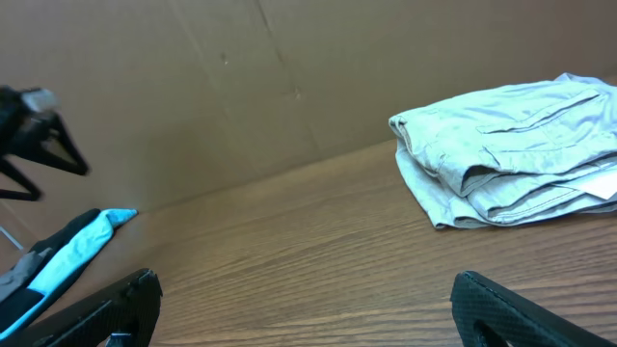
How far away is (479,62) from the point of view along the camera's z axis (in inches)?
21.52

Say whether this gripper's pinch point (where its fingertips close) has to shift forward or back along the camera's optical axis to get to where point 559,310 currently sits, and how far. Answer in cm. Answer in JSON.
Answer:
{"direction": "forward", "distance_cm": 14.2}

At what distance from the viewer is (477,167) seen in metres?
0.34

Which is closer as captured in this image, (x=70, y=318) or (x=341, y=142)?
(x=70, y=318)

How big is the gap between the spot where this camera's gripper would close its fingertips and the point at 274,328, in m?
0.26

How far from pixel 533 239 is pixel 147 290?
0.34 meters

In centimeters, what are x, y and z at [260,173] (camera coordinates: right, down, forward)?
(-9.8, 0.2, 68.7)

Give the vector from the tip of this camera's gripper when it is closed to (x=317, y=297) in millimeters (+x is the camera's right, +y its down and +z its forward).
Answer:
(13, 99, 240)

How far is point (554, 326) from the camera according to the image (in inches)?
2.37

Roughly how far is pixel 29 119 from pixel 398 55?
0.54 metres

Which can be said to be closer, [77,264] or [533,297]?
[533,297]

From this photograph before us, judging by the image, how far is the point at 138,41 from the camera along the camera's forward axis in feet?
1.90

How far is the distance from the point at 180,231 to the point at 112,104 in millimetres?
303

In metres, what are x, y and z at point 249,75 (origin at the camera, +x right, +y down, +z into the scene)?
(-0.107, -0.183, 0.592)

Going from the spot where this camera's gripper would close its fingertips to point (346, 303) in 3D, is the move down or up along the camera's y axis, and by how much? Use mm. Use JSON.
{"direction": "down", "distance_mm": 97}

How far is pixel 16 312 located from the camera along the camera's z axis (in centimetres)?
51.5

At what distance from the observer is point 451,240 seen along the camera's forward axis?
33.5 cm

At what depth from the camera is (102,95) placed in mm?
633

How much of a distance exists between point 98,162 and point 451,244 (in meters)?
0.74

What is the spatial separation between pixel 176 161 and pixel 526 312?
71.1 cm

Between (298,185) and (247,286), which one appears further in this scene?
(298,185)

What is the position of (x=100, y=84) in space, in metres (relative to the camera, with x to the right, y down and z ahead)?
(-0.411, -0.176, 0.621)

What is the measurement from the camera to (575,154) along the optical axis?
331mm

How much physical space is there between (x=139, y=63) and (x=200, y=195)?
0.30 meters

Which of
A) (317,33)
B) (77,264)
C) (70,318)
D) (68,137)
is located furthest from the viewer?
(77,264)

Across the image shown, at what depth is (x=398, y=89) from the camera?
58.1 centimetres

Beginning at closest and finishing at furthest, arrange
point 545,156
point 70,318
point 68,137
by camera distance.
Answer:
point 70,318
point 545,156
point 68,137
